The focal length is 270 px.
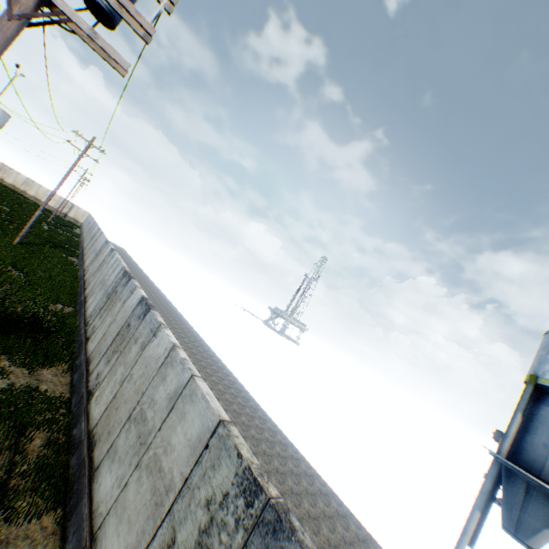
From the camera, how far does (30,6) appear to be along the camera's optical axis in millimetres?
3428

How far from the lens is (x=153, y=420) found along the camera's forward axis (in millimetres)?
4887

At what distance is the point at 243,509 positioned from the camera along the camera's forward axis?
2932 millimetres

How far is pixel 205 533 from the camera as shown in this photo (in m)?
3.09

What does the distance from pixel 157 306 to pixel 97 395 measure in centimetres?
2224

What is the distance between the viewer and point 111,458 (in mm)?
5188

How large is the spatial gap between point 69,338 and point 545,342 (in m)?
24.1

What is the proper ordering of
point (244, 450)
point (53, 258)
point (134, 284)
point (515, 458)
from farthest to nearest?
point (53, 258), point (515, 458), point (134, 284), point (244, 450)

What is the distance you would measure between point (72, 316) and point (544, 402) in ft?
79.8

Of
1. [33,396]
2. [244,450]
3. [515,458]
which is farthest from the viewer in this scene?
[515,458]

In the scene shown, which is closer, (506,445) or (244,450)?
(244,450)

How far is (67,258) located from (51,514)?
24080 mm

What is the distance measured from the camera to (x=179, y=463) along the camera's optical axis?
391 cm

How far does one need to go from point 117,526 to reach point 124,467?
0.79 meters

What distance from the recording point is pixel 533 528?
12.9 m

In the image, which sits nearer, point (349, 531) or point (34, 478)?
point (34, 478)

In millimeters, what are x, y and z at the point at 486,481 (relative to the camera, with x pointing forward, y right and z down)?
(14164, 10955, 10689)

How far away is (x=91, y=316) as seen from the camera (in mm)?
11945

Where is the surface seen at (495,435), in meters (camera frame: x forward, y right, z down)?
(49.16, 39.56, 28.80)

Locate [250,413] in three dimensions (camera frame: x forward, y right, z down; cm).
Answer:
(1555, -134, 785)

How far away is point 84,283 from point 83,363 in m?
10.6

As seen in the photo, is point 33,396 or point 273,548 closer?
point 273,548

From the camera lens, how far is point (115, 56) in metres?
3.94
